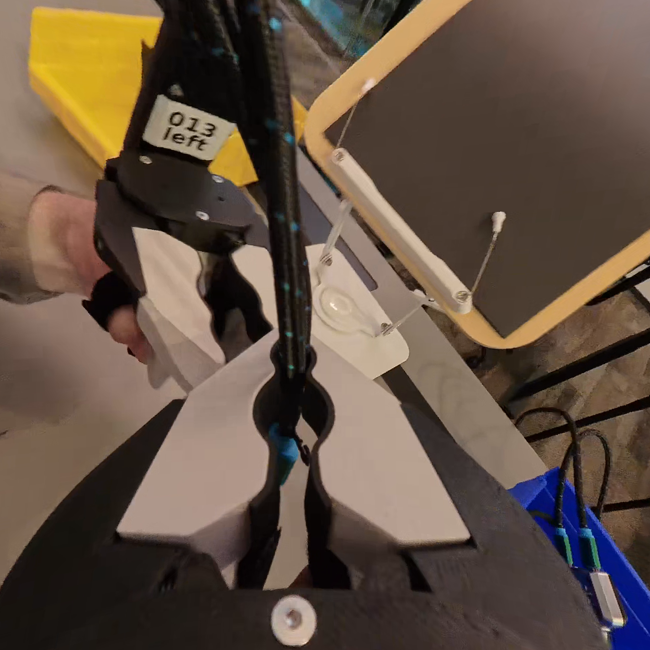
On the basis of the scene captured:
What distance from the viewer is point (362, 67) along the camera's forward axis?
0.435 meters

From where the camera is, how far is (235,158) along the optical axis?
0.517 m

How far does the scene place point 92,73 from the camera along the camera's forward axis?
494 millimetres

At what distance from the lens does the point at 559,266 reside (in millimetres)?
387

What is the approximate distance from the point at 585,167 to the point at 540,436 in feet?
4.794

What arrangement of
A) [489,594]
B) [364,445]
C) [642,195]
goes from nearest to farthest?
[489,594] → [364,445] → [642,195]

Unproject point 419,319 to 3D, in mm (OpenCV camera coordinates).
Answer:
(153, -1, 636)

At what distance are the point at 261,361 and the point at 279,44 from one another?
0.073m

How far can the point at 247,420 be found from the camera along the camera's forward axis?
0.279 feet

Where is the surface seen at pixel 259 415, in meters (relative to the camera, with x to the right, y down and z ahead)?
(-0.017, 0.024, 0.092)

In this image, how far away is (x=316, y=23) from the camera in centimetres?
362.3

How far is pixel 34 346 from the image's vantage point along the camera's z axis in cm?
31.2

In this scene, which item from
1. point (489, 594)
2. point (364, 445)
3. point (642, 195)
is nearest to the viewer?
point (489, 594)

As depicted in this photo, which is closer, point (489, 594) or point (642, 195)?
point (489, 594)

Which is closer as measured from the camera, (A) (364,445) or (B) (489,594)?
(B) (489,594)

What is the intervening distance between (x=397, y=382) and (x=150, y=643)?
0.499 m

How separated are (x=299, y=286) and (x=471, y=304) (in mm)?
326

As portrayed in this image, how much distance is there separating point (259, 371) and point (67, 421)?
28.6cm

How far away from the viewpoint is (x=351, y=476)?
0.238ft

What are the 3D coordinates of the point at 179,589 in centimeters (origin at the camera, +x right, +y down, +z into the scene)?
(-2.2, 4.1, 5.0)

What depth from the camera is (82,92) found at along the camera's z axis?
1.635 feet

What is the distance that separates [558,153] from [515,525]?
436 mm
